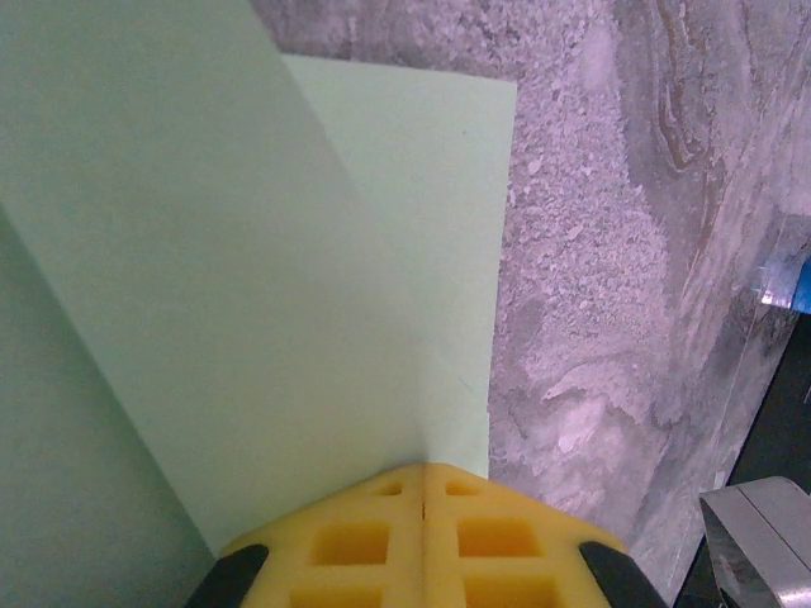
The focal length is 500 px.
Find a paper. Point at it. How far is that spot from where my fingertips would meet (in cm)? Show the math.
Where the fingertips would meet: at (418, 491), depth: about 9.3 cm
Paper: at (257, 323), depth: about 6.2 cm
Forward = object depth - fingertip depth = 6.2 - 9.3 = -3.1 cm
Right of the fingertips: about -2.0 cm
Down from the fingertips: about -3.3 cm
Total distance = sqrt(forward^2 + right^2 + down^2) = sqrt((-3.1)^2 + (-2.0)^2 + (-3.3)^2) = 4.9 cm
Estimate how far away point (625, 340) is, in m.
0.14
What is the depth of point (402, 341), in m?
0.08
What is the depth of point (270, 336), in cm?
6.3
